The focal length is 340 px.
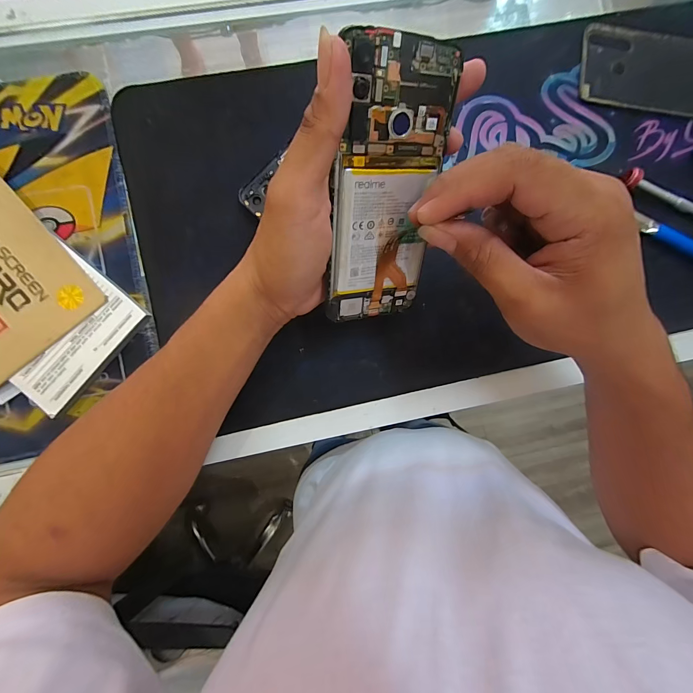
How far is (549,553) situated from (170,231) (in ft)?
1.133

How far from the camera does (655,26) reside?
0.320 meters

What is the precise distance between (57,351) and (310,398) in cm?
19.7

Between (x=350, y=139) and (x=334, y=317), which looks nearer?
(x=350, y=139)

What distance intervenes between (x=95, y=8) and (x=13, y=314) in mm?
264

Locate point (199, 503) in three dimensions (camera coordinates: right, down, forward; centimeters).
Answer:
(-53.1, 56.5, 121.3)

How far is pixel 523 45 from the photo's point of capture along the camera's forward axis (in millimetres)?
311

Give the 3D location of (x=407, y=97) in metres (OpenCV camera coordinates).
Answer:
(0.031, -0.128, 0.174)

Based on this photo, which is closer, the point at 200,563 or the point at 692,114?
the point at 692,114

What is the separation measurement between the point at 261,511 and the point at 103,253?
1191mm

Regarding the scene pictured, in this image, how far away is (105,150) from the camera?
0.275m

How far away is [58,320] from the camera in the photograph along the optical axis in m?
0.260

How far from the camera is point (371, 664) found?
14.7 centimetres

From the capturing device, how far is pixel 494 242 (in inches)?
6.84

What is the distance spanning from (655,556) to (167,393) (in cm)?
37.0

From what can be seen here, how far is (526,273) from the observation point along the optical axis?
17.0cm

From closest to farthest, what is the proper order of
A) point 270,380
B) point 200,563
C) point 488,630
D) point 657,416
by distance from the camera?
point 488,630
point 657,416
point 270,380
point 200,563

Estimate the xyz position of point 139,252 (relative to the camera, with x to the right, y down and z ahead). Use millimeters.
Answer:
(-170, -77, 276)

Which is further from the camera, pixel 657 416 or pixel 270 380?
pixel 270 380

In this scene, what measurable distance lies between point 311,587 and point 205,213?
287 mm

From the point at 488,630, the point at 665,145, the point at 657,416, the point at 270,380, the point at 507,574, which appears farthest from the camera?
the point at 665,145

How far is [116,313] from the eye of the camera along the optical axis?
0.264 m

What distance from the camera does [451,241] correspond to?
0.182 meters
